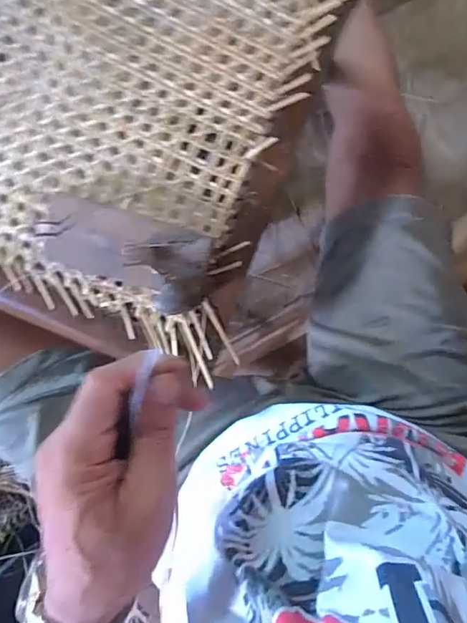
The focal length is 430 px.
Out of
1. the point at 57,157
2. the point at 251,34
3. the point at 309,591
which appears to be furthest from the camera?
the point at 57,157

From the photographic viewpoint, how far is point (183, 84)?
1.167 ft

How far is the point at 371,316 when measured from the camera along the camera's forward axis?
44.1cm

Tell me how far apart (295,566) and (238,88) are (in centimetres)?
36.2

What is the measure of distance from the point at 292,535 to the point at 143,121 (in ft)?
1.109

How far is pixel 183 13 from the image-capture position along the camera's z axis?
0.344 metres

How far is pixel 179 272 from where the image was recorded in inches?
14.26

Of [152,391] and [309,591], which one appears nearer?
[152,391]

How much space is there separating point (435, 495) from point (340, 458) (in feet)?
0.237

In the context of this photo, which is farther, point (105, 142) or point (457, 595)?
point (105, 142)

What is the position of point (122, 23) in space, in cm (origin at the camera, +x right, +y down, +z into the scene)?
(-8.4, -23.1, 34.9)

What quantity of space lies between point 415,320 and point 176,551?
1.083 ft

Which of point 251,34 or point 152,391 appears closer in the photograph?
point 152,391

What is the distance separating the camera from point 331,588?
25.5 cm

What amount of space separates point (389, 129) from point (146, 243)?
1.016 feet

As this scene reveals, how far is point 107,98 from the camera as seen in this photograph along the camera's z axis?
363 millimetres

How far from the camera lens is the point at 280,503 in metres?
0.317

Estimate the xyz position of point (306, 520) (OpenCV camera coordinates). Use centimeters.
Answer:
(5.4, 14.4, 30.0)

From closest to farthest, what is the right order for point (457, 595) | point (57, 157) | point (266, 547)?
point (457, 595) → point (266, 547) → point (57, 157)

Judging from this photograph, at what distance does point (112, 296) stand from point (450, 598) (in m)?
0.330

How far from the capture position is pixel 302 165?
29.44 inches

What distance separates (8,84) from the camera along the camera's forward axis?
368 mm

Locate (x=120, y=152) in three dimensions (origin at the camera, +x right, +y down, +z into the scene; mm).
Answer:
(-89, -134, 371)
